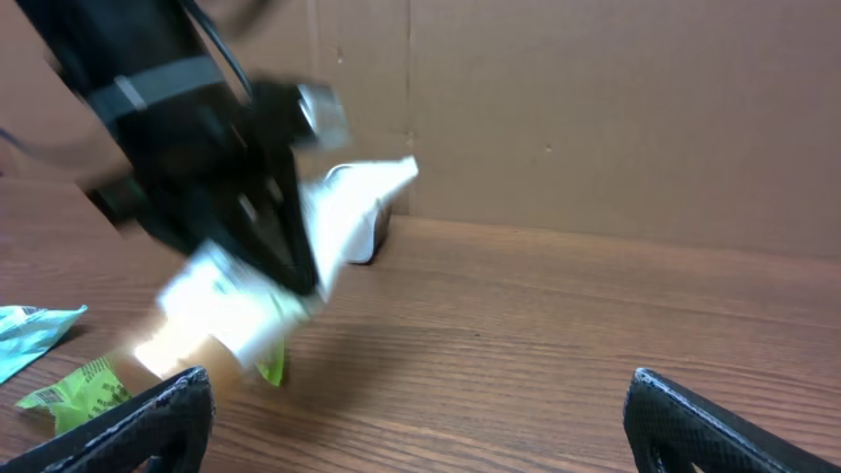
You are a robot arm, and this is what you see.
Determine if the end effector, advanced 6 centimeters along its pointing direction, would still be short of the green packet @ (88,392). yes
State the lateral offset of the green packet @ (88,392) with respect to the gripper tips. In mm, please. 218 millimeters to the left, more or less.
